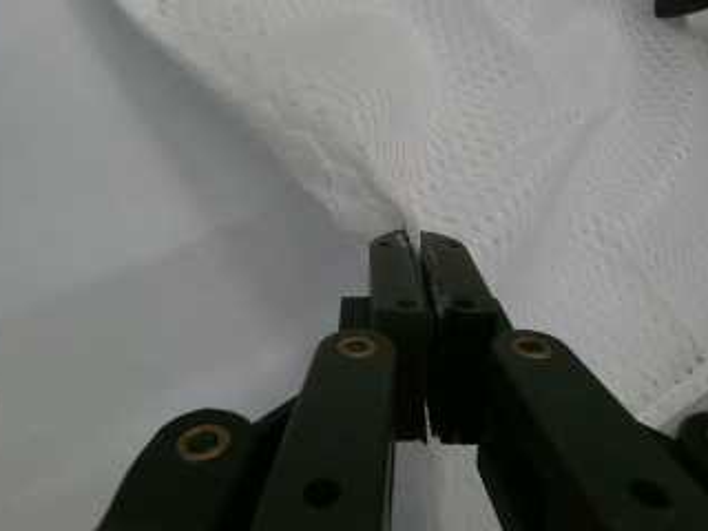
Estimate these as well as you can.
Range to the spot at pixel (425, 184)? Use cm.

15.7 centimetres.

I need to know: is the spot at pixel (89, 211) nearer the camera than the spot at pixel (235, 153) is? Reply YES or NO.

YES.

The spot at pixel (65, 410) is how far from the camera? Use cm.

10.8 centimetres.

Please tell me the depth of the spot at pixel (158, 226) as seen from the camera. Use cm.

13.0 centimetres.

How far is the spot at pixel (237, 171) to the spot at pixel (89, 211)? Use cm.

4.1 centimetres.

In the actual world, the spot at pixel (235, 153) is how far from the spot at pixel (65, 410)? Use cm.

8.2 centimetres.

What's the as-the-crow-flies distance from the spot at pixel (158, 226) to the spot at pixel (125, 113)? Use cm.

3.6 centimetres.

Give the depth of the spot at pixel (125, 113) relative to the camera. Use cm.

13.8 centimetres.

